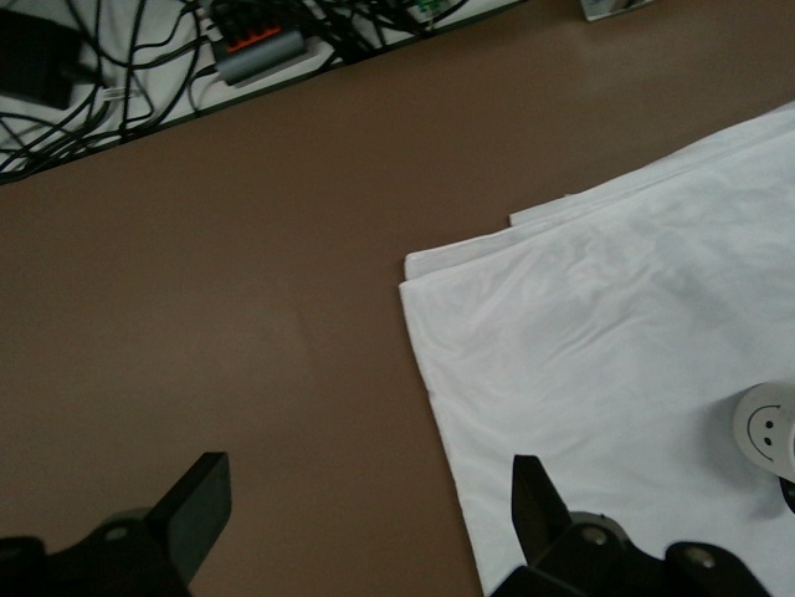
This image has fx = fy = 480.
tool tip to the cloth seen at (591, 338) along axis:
0.323 m.
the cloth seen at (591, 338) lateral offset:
Right 0.203 m.
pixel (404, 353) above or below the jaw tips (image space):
Above.
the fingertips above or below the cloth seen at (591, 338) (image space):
Below.
